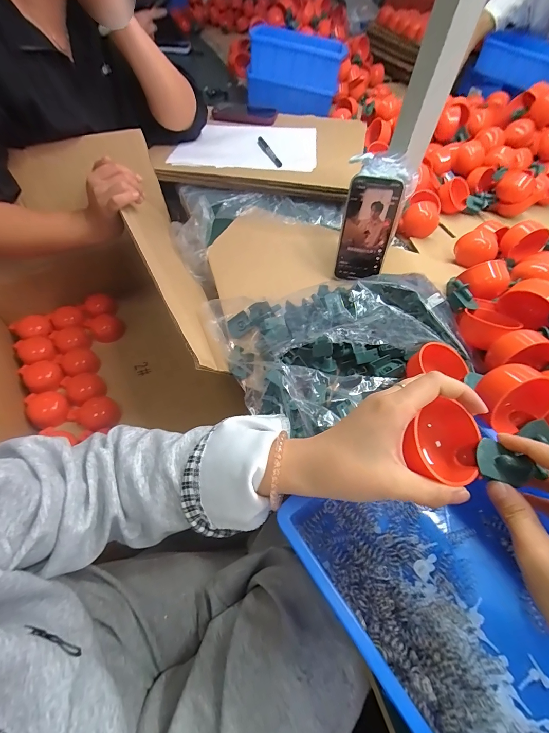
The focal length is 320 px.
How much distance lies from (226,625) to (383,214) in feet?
1.837

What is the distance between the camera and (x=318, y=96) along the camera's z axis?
2.995 ft

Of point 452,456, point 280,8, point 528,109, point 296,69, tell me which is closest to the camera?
point 452,456

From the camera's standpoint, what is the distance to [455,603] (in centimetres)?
27.6

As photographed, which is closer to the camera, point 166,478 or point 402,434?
point 402,434

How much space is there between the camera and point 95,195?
50.3 cm

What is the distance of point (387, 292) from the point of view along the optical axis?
0.423 metres

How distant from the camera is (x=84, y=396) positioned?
22.69 inches

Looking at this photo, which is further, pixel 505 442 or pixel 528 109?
pixel 528 109

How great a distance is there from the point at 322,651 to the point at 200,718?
128mm

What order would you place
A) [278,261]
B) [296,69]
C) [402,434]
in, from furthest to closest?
[296,69]
[278,261]
[402,434]

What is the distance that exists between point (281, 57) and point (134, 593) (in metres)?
1.232

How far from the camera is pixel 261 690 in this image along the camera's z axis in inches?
11.10

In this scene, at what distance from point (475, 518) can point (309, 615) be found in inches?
7.38

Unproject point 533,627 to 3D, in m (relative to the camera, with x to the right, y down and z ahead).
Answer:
(0.223, 0.225, 0.275)

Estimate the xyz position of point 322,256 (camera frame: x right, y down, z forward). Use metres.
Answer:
(0.092, -0.212, 0.617)

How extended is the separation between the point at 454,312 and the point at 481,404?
0.807 ft

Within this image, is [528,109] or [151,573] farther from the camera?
[528,109]

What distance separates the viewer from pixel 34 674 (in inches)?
7.49

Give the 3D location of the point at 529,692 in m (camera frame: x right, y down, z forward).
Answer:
(0.201, 0.256, 0.252)

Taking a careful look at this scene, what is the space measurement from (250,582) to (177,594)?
0.352ft

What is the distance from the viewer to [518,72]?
1018 millimetres

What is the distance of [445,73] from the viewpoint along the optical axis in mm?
417
